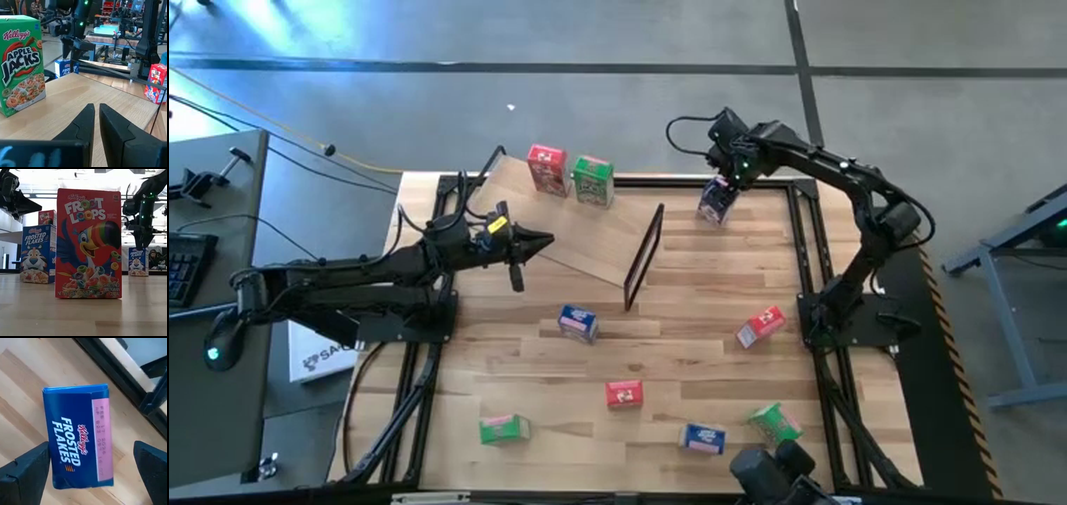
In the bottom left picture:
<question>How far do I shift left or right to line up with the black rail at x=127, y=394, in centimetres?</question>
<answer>That's 5 centimetres to the right.</answer>
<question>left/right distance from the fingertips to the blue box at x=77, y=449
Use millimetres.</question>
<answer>12 millimetres to the left or so.</answer>
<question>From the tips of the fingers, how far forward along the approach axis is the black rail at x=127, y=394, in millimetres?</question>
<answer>112 millimetres or so.</answer>
